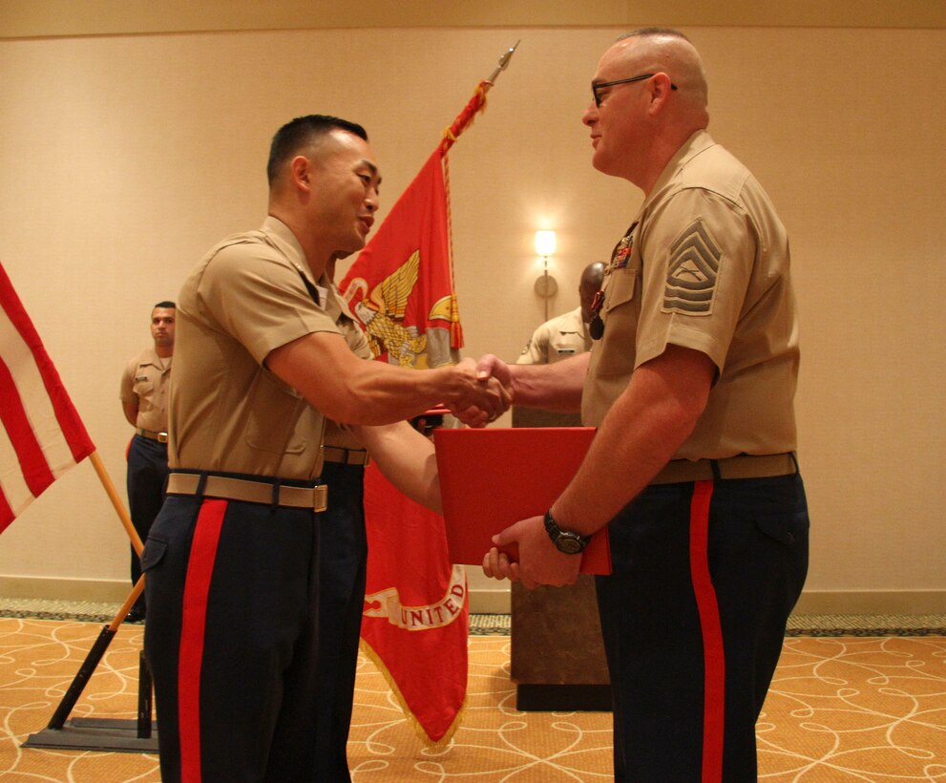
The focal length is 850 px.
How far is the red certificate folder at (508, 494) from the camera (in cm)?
135.7
